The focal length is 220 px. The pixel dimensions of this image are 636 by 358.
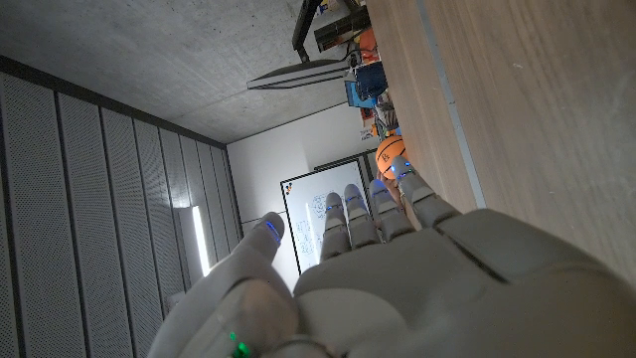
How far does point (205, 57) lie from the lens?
124.1 cm

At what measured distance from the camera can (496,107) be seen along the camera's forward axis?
18.1 cm

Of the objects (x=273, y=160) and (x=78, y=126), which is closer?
(x=78, y=126)

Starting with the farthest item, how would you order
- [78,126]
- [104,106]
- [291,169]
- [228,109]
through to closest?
[291,169]
[228,109]
[104,106]
[78,126]

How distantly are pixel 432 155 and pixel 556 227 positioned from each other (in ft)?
0.684

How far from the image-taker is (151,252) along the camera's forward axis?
4.609 ft

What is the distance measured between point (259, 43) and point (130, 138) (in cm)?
102.7

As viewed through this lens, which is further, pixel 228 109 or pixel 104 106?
pixel 228 109

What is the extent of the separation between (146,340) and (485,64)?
1780 millimetres

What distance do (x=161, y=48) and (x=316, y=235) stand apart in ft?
5.099

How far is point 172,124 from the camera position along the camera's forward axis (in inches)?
70.60

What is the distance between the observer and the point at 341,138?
2196 mm

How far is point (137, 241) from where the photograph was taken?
52.70 inches

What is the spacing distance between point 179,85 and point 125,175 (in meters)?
0.615

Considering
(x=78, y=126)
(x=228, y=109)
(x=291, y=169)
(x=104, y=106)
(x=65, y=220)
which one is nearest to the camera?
(x=65, y=220)

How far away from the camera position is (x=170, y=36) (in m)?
1.069

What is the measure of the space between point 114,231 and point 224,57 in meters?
1.096

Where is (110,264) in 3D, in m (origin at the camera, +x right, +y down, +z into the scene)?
(-1.110, 0.362, 1.173)

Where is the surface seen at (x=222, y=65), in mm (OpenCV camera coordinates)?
(-586, -694, 1331)

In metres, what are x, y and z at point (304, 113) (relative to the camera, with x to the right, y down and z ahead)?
(-0.148, -0.714, 2.245)

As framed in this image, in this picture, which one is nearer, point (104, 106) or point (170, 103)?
point (104, 106)

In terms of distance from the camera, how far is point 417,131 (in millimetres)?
390

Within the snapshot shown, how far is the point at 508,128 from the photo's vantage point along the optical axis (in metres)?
0.175
